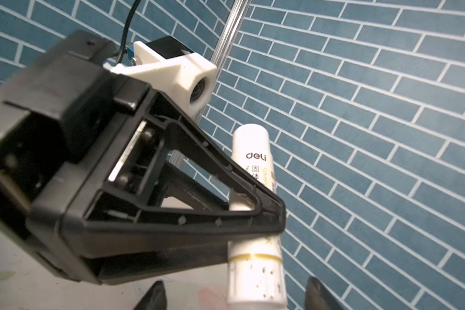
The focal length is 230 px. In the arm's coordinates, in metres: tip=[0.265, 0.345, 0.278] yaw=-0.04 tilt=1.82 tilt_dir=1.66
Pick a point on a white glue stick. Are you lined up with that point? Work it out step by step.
White glue stick: at (257, 286)
Spot straight below the gripper: (229, 290)
Offset right in the image ≈ 0.008 m
Offset up in the image ≈ -0.003 m
Image right, in the arm's axes = (cos(yaw), sin(yaw)) = (cos(-0.04), sin(-0.04)) = (0.999, -0.040)
Image up, in the arm's axes = (-sin(yaw), cos(yaw)) = (0.040, 0.999)
Move = offset right × image right + offset up × image up = 0.008 × (0.999, -0.040) + (-0.003) × (0.040, 0.999) = (0.008, -0.003) m
Goal = tip + move = (0.265, 0.345) + (0.008, -0.003) = (0.273, 0.342) m
Length of the move = √(0.008² + (-0.003)²) = 0.009 m
Lined up (within 0.02 m)? 0.009 < 0.02, so yes
